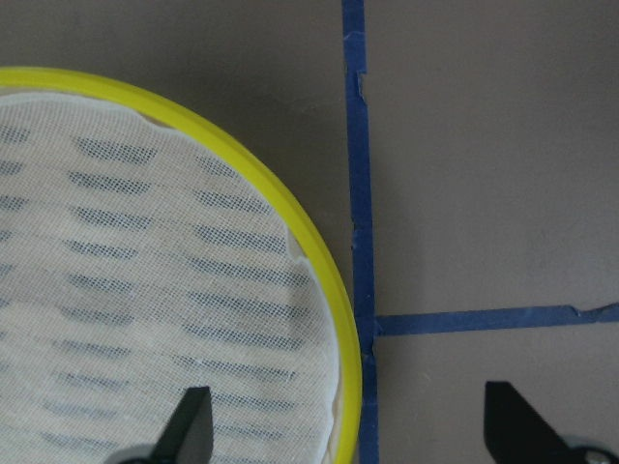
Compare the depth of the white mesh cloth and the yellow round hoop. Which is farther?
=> white mesh cloth
